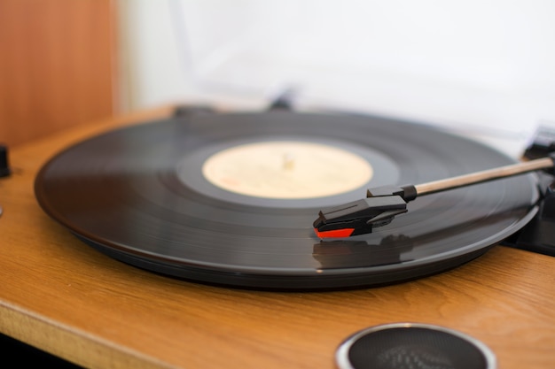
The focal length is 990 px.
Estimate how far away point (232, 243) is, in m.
0.463
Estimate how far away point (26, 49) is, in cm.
75.3
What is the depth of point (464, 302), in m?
0.454
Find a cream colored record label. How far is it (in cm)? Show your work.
Pixel: (287, 169)
Endpoints: (202, 169), (372, 171)
Size in the image = √((372 − 202)² + (171 − 169)²) = 170 px
Actual size ≈ 10.0 cm
Distance = focal length × actual size / size in the image = 990 × 10.0 / 170 = 58.2 cm
